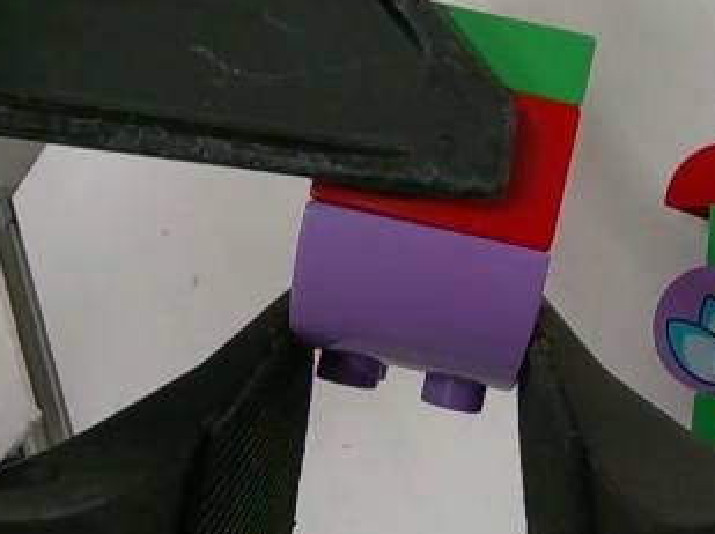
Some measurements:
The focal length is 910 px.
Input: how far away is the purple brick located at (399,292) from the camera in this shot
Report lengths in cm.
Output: 11.7 cm
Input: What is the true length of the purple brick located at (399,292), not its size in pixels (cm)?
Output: 3.2 cm
